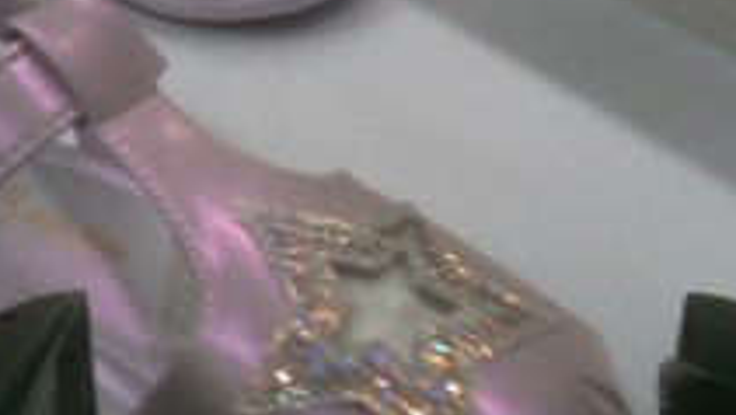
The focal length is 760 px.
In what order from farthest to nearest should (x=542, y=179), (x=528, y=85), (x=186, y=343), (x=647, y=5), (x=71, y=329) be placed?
(x=647, y=5) > (x=528, y=85) > (x=542, y=179) > (x=186, y=343) > (x=71, y=329)

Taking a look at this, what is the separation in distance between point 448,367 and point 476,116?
12.1 centimetres

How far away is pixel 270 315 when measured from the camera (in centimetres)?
11.2

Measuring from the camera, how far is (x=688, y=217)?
19.4 cm

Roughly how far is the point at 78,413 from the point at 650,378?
0.124 metres

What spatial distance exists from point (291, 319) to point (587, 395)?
0.141ft

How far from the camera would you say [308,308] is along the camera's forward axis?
0.370 feet

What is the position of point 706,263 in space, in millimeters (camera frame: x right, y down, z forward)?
(79, 14, 185)

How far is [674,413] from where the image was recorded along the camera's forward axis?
94mm

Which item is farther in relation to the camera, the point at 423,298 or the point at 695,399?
the point at 423,298

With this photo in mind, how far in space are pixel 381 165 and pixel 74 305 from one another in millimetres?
128

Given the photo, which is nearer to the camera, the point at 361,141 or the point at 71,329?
the point at 71,329

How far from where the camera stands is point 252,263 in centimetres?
11.5

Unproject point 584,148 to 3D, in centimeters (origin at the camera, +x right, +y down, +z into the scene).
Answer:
(5.8, -1.5, 21.1)

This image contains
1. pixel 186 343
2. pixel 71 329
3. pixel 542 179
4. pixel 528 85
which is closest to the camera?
pixel 71 329

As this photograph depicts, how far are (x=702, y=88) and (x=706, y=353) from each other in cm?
15.7

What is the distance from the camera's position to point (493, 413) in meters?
0.107

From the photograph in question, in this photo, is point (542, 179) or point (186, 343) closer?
point (186, 343)

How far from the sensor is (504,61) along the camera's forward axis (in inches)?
9.31

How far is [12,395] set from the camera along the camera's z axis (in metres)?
0.068

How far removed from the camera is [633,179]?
203mm

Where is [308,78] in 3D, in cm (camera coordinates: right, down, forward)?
(-1.8, -3.8, 23.0)

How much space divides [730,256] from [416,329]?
10.8 cm
